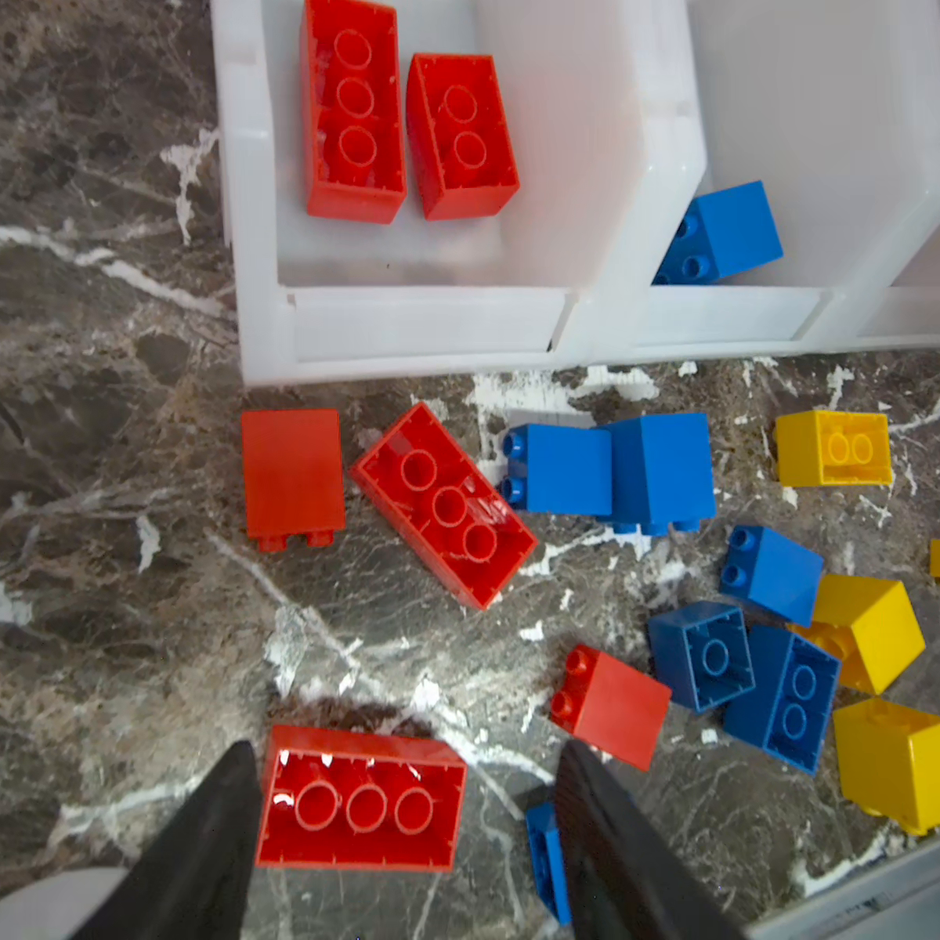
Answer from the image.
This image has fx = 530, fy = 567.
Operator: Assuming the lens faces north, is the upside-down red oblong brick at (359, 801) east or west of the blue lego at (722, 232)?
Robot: West
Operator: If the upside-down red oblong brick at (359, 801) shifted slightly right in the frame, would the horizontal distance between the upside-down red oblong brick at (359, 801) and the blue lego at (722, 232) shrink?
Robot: Yes
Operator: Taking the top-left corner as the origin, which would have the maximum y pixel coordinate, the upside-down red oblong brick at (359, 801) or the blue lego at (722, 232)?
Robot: The upside-down red oblong brick
